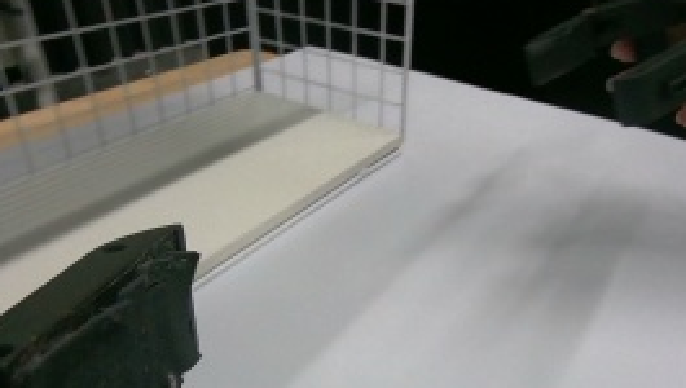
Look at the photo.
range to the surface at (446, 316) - 291 mm
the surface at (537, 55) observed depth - 305 mm
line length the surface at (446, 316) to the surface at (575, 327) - 70 mm
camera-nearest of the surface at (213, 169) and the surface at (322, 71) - the surface at (213, 169)
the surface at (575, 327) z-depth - 283 mm
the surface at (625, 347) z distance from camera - 268 mm
